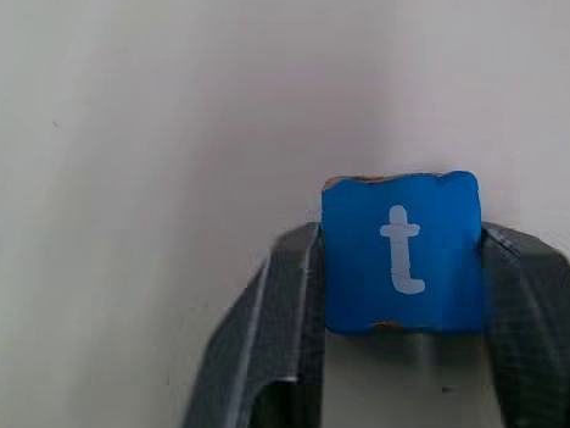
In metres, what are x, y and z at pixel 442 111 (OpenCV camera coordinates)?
(0.040, -0.026, 0.120)

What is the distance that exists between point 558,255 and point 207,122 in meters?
0.092

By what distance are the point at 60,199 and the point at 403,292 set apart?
0.296ft

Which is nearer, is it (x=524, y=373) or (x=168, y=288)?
(x=524, y=373)

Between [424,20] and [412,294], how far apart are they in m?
0.082

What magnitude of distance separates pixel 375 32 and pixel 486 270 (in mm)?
77

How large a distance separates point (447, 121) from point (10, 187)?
0.115 meters

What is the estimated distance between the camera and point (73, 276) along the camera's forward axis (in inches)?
4.67

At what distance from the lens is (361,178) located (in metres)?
0.104

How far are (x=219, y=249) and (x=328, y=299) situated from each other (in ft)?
0.109

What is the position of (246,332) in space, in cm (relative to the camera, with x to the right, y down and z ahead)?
(-0.5, 1.7, 6.8)

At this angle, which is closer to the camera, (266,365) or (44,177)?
(266,365)

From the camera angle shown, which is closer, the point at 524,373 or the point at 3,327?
the point at 524,373

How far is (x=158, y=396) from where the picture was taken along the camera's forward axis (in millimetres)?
105

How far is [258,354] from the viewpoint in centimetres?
6.4

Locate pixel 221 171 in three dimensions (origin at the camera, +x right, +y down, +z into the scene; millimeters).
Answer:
(-16, -11, 125)

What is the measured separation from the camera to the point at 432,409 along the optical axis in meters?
0.092

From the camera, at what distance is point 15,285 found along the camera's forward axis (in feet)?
0.393

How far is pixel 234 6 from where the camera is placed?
0.144m

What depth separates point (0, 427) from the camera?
0.107 metres

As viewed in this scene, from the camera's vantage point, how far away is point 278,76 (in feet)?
0.436
